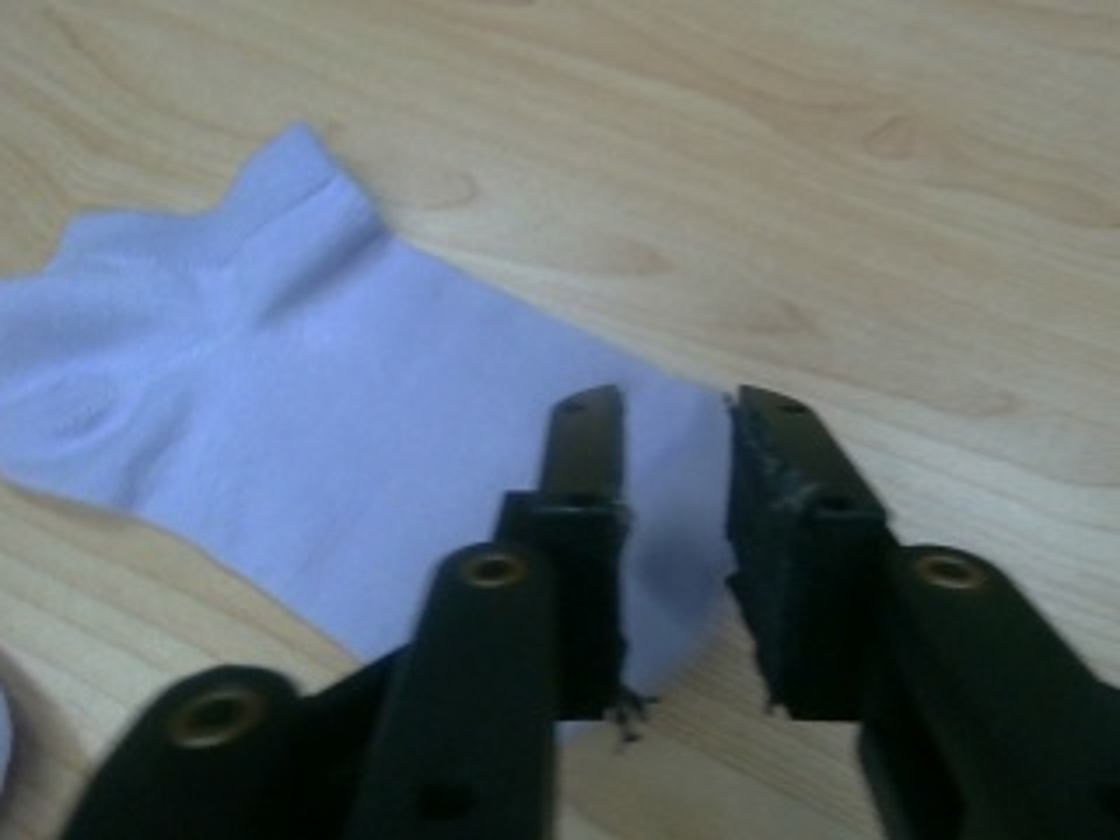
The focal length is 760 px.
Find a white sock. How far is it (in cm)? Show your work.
Pixel: (260, 379)
Endpoints: (277, 593), (442, 265)
Size in the image = √((442 - 277)² + (593 - 265)²) = 367 px
Actual size ≈ 8.1 cm
Depth = focal length · actual size / size in the image = 760 · 8.1 / 367 = 16.8 cm
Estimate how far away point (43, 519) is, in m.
0.161
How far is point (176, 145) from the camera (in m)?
0.194
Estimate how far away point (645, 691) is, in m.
0.147
